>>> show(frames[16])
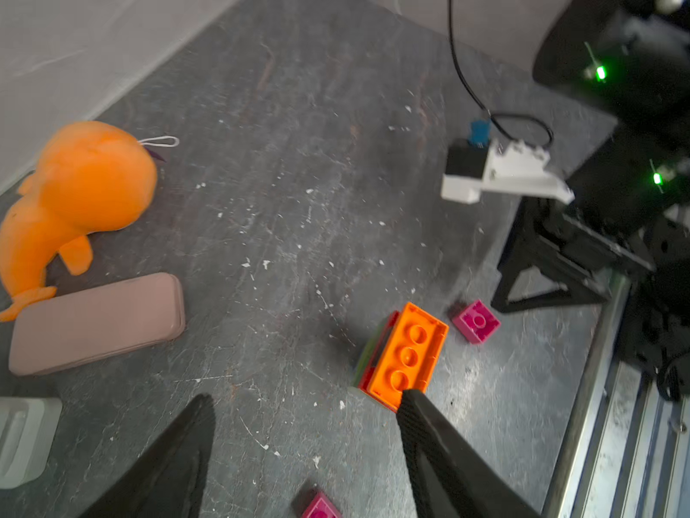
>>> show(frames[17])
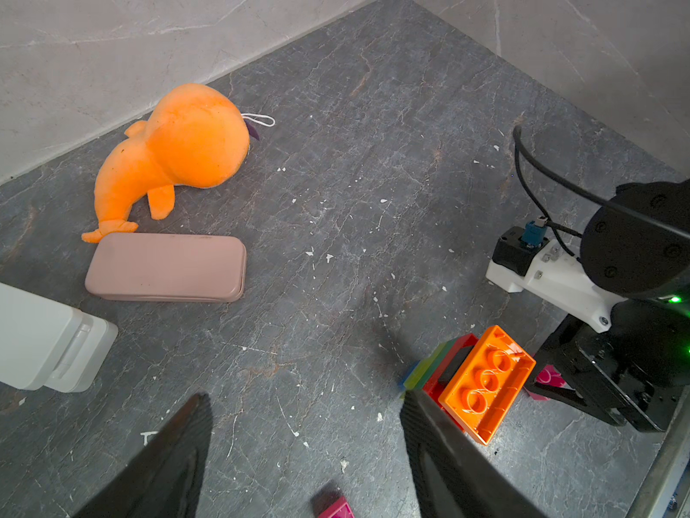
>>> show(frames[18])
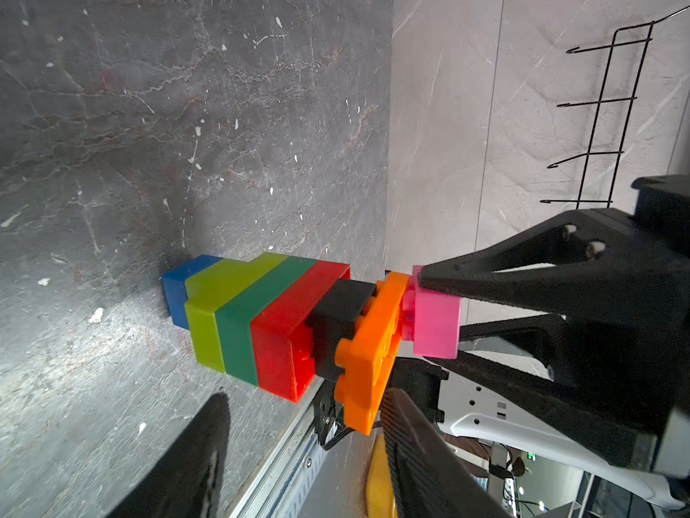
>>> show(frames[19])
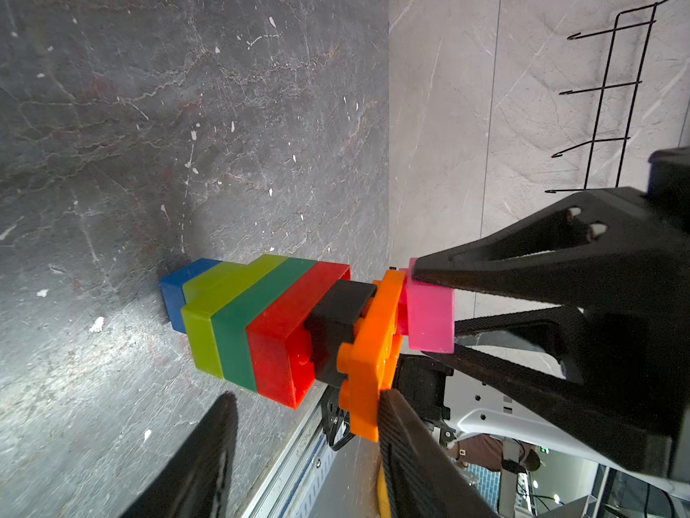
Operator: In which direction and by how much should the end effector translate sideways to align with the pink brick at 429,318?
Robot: right 0.053 m
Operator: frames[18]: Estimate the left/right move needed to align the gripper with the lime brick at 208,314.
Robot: left 0.043 m
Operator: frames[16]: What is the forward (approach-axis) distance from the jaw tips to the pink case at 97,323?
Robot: 0.169 m
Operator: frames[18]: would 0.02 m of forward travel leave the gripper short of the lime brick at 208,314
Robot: yes
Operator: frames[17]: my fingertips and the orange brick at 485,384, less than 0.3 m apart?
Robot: yes
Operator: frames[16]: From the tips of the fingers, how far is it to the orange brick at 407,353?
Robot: 0.123 m
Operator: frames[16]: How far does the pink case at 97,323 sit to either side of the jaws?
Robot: left 0.214 m
